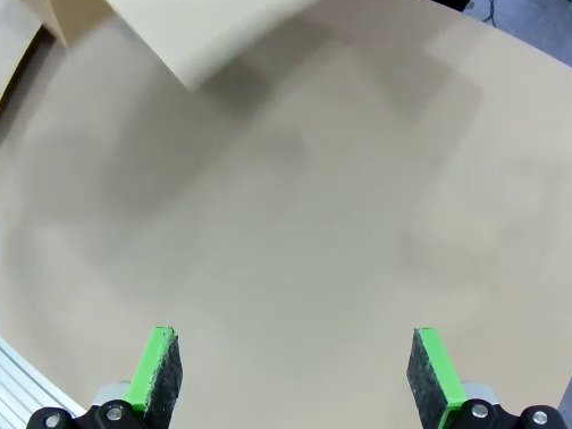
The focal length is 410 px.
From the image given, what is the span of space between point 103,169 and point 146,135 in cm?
6.3

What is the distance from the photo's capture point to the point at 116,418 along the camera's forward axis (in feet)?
0.29

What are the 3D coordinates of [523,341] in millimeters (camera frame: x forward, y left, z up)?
(338, -230, -121)

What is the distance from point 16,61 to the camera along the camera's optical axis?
0.43 metres

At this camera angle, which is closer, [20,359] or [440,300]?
[440,300]

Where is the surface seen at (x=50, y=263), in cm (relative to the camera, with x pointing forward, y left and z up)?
(43.0, 28.1, -5.5)

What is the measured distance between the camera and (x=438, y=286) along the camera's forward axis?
1.186 ft

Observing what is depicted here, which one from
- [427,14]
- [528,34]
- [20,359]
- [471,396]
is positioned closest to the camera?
[471,396]

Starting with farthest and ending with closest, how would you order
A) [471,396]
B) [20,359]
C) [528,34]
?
1. [528,34]
2. [20,359]
3. [471,396]

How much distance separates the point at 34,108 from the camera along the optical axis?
0.47 meters

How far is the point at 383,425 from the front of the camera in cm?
34.5

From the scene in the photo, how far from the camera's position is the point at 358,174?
1.291 ft

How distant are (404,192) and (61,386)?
438 mm

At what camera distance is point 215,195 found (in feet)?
1.35

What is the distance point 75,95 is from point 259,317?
36.0cm

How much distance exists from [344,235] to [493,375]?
0.659 feet

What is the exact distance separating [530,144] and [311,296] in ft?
0.91

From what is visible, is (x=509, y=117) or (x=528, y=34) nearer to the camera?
(x=509, y=117)

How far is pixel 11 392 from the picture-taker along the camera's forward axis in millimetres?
566

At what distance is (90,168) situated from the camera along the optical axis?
17.23 inches

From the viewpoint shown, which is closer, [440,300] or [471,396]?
[471,396]

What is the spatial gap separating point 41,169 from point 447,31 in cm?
51.4

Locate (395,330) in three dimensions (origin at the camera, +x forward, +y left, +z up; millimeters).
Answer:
(360, -101, -108)
